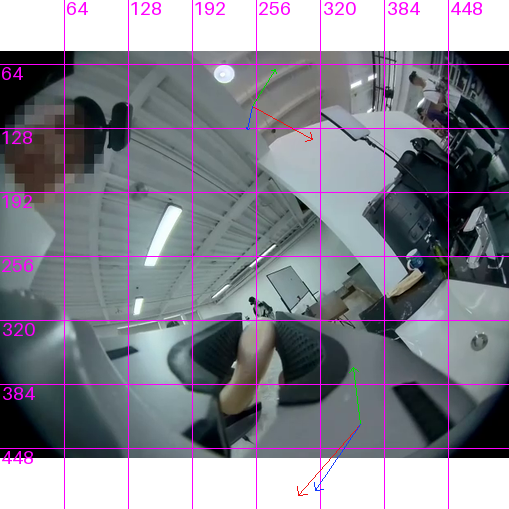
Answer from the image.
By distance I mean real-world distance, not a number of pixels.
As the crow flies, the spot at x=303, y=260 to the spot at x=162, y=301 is 5.5 m.
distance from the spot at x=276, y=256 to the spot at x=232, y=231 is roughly 2.6 m
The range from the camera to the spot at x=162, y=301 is 3.7 m.
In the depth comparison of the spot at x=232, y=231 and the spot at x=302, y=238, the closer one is the spot at x=232, y=231.
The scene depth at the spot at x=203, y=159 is 1.3 m.
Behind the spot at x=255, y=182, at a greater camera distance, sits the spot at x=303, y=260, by 2.5 m.
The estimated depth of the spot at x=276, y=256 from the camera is 5.0 m.
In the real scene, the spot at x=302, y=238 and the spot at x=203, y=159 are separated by 4.3 m, point to point.
